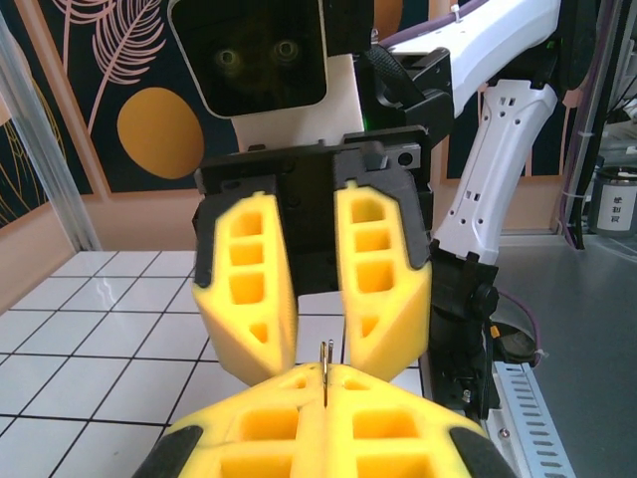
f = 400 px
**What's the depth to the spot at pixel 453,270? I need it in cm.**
Roughly 43.6 cm.

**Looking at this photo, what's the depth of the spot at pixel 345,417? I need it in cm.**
Depth: 6.7 cm.

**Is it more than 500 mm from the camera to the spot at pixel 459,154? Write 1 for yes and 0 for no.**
1

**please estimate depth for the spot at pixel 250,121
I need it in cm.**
15.8 cm, roughly.

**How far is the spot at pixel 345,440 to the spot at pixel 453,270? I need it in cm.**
About 40.3 cm.

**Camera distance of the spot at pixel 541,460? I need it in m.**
Maybe 0.385 m.

